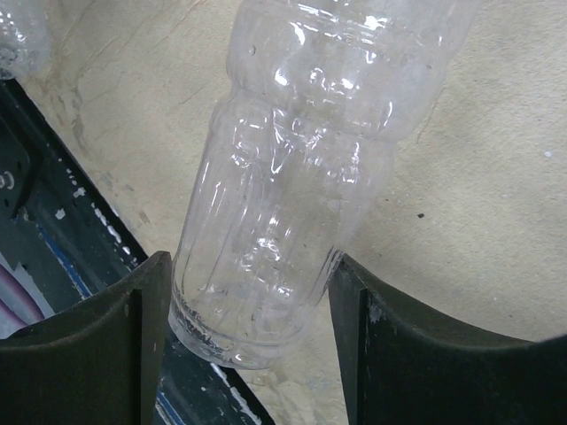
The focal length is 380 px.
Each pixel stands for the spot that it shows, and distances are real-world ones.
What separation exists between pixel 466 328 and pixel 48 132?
0.278 meters

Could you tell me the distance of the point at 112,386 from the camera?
7.9cm

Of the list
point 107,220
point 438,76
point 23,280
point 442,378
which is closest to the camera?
point 442,378

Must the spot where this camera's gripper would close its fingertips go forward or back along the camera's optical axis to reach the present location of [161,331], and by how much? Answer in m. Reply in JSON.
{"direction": "back", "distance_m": 0.026}

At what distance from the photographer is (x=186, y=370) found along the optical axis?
0.233 metres

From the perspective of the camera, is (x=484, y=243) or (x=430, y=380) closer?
(x=430, y=380)

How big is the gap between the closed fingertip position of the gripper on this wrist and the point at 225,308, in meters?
0.022

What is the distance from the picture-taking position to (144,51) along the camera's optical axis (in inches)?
7.68

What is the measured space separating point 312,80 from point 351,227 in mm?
57

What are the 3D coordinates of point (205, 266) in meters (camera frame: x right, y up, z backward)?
(-0.031, -0.021, -0.146)

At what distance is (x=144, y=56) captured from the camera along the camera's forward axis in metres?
0.196

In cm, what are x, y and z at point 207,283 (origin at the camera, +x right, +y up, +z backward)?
(-3.0, -2.8, -14.6)

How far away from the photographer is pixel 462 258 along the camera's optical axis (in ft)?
0.483

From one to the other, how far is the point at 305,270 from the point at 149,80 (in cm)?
13.1

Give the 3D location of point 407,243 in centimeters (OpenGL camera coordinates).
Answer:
(4.9, -1.2, -15.5)

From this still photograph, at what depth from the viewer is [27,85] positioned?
24.9 centimetres

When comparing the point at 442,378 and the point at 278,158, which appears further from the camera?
the point at 278,158

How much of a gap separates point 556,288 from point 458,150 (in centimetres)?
5.7

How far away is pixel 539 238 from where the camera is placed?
0.135m

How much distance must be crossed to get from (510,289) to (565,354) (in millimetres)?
113

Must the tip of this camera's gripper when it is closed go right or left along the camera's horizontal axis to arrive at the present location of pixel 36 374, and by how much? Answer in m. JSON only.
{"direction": "left", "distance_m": 0.023}

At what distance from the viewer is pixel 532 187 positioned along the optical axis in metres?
0.132

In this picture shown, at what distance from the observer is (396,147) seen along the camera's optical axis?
5.85 inches

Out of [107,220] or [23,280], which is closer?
[107,220]

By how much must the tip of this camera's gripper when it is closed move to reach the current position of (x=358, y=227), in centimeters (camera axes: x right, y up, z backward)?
(4.3, 1.1, -1.0)

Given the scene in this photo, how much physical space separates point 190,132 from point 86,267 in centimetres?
13.5

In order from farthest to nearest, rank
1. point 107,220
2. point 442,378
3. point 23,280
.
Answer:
point 23,280 → point 107,220 → point 442,378
